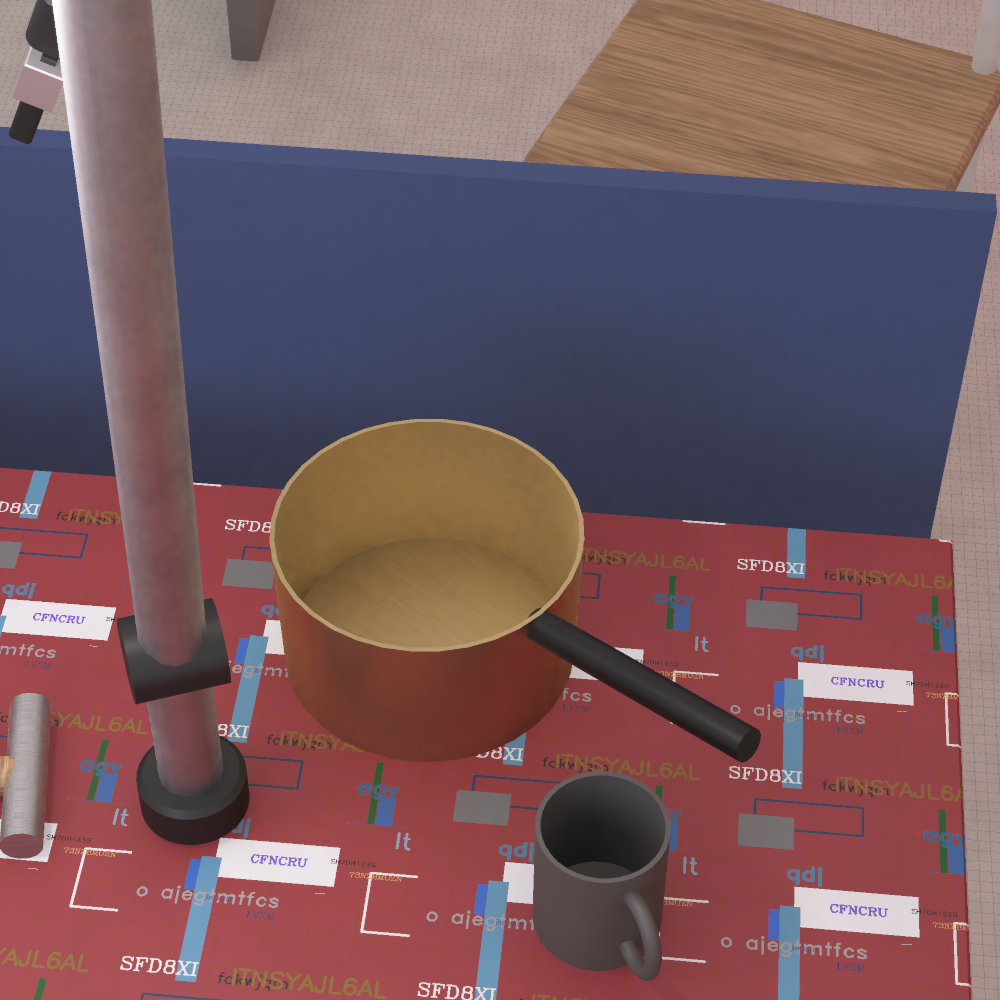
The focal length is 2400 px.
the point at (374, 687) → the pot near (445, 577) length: 0.6 feet.
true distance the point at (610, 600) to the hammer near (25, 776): 1.3 feet.
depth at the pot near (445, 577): 5.4 feet.
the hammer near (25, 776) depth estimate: 4.9 feet.
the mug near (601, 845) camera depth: 4.8 feet.
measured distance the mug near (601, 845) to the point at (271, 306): 1.7 feet.
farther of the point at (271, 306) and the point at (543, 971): The point at (271, 306).
